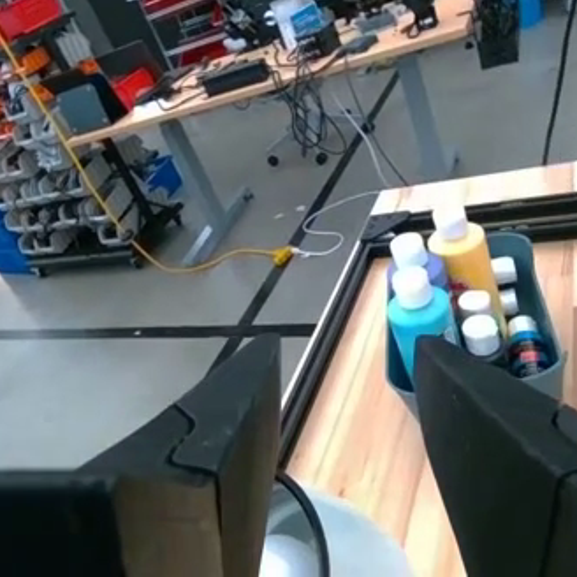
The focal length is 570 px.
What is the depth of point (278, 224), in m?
2.95
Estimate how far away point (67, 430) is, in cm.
214.8
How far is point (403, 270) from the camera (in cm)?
45.8
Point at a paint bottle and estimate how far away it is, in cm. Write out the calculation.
Pixel: (421, 315)
Opposite edges: (391, 326), (451, 309)
Apparent span = √((451 − 391)² + (326 − 309)²) = 62 px
Actual span ≈ 4.7 cm
Distance = focal length × actual span / apparent span = 570 × 4.7 / 62 = 43.2 cm
